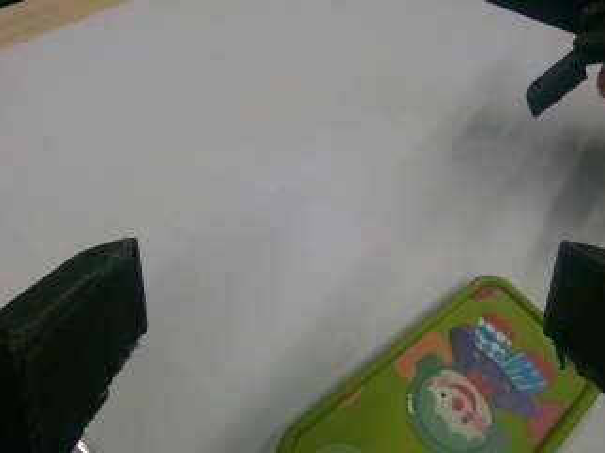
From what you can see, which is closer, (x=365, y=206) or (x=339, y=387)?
(x=339, y=387)

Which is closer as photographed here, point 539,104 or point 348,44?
point 539,104

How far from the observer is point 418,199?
0.266 meters

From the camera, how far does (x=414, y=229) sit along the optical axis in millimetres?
251

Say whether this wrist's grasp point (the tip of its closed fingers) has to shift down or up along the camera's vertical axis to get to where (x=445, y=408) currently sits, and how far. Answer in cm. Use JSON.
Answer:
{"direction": "down", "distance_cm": 7.2}

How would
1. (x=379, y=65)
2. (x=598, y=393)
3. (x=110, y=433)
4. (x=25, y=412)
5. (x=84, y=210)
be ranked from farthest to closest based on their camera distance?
(x=379, y=65)
(x=84, y=210)
(x=598, y=393)
(x=110, y=433)
(x=25, y=412)

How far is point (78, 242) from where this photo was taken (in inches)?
8.53

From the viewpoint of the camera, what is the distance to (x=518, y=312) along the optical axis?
21.0 cm

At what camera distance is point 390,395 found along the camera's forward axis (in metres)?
0.177

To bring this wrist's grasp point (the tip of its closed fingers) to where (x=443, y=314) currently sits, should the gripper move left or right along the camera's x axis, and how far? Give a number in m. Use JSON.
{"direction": "right", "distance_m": 0.059}

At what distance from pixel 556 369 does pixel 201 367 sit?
168 millimetres

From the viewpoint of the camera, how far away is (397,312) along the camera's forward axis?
0.215m

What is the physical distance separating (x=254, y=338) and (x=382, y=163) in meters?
0.152

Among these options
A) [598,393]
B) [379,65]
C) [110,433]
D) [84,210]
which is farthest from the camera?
[379,65]

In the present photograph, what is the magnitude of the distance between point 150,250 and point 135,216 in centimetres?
2.6

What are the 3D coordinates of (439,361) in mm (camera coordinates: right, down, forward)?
(64, 63, 189)

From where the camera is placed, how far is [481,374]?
0.615ft

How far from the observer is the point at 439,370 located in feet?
0.611

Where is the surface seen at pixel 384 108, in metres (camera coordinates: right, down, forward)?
(0.064, -0.093, 0.320)

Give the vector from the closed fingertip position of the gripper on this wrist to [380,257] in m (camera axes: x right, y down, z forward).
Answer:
(0.034, 0.010, 0.121)

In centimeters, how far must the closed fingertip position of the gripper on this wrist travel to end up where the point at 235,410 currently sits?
10.4

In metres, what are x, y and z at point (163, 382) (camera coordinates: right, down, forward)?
(-0.061, 0.068, 0.180)

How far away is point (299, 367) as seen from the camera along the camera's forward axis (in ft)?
0.628

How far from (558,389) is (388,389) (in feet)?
0.270

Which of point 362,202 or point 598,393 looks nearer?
point 598,393

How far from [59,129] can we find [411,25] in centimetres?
33.0

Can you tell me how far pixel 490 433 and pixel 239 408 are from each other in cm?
10.8
